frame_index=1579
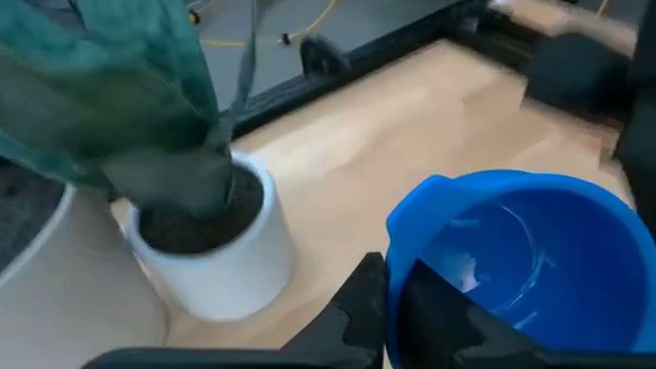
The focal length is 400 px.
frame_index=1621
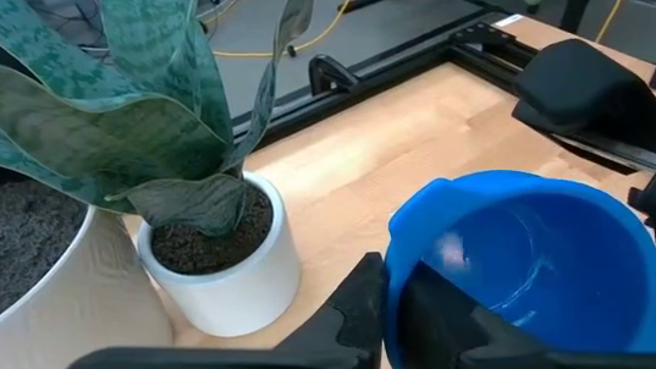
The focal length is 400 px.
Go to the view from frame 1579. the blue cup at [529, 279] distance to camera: 0.122 m.
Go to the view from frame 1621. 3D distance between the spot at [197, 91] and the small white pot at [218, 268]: 0.107 m.
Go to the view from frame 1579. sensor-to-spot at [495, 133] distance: 0.380 m.
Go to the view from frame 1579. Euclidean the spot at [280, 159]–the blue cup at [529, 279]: 0.294 m.
